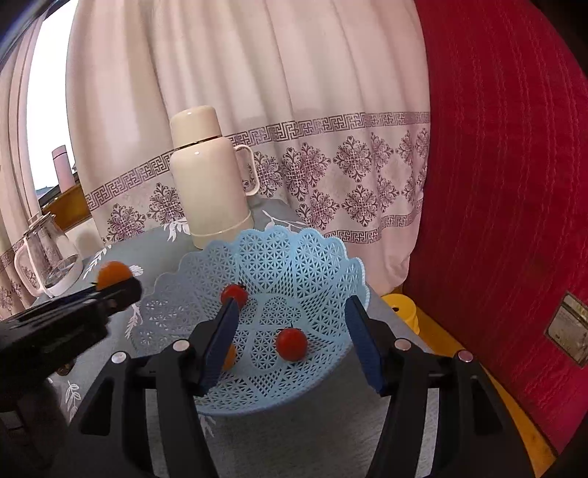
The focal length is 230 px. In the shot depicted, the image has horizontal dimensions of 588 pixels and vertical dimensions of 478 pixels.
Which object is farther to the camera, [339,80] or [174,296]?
[339,80]

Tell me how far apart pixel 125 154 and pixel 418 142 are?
1.036 metres

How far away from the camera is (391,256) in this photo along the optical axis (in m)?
0.910

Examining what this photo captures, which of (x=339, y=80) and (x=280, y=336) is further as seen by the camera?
(x=339, y=80)

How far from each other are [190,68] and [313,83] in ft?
1.189

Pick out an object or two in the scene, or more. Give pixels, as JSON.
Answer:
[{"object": "small orange fruit", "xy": [228, 358]}]

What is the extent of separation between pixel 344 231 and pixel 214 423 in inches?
29.16

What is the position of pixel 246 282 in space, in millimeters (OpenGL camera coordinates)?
(-55, -48, -268)

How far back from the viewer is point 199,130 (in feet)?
1.023

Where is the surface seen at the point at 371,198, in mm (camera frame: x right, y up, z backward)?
(268, 150, -720)

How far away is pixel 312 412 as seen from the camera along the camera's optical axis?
128 mm

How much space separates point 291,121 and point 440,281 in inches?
35.02

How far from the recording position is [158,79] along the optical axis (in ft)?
1.333

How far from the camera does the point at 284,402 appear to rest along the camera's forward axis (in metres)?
0.097

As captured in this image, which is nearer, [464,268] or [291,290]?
[291,290]

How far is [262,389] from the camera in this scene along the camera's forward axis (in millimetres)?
145

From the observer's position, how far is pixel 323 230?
79.1 centimetres

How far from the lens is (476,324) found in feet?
2.154
